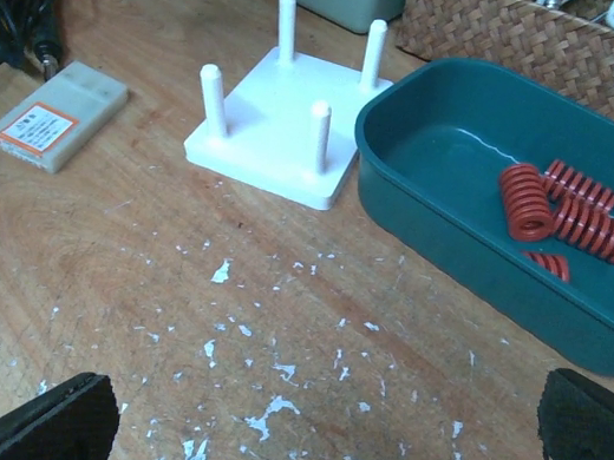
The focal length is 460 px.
* **range to the large coil at (524, 201):** 12.3 inches.
* **pixel (319, 452) minus pixel (69, 457) depth:** 5.9 inches.
* **sensor-to-others at (593, 223) distance:** 12.0 inches.
* **distance camera to pixel (317, 15):** 20.0 inches.
* **pixel (328, 348) depth value:** 10.6 inches.
* **pixel (288, 205) range from camera:** 13.2 inches.
* **pixel (210, 146) depth beyond pixel (30, 435):** 10.8 inches.
